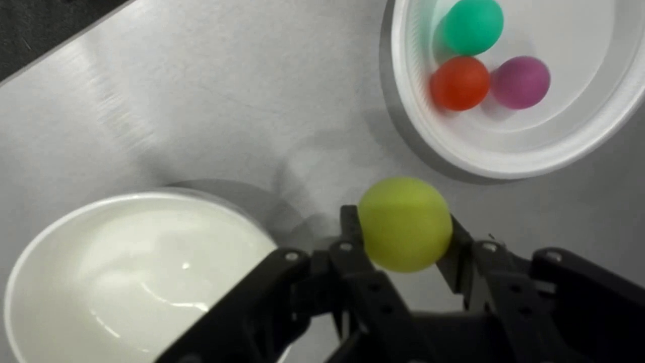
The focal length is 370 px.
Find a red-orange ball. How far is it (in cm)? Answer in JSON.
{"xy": [461, 83], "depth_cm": 25.4}
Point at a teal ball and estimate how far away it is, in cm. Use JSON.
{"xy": [473, 25], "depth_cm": 24.5}
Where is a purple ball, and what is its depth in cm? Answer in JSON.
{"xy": [521, 82], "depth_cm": 26.3}
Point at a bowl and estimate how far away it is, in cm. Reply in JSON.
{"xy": [136, 283], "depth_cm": 29.0}
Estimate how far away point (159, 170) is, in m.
0.28
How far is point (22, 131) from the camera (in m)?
0.26
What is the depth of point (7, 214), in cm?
27.4
